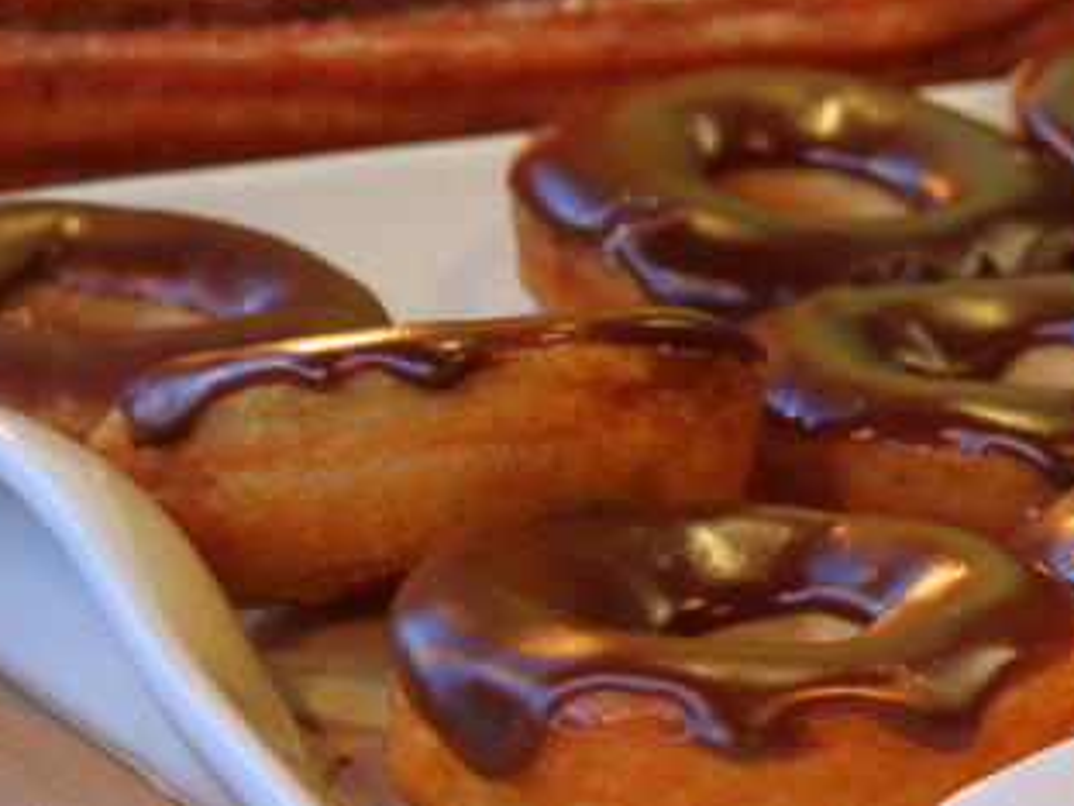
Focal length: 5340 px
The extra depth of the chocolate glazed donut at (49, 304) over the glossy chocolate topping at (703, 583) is 104 mm.
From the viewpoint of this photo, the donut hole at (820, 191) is 838 mm away.
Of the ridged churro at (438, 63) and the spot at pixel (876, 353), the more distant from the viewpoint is the ridged churro at (438, 63).
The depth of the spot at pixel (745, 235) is 787 mm.
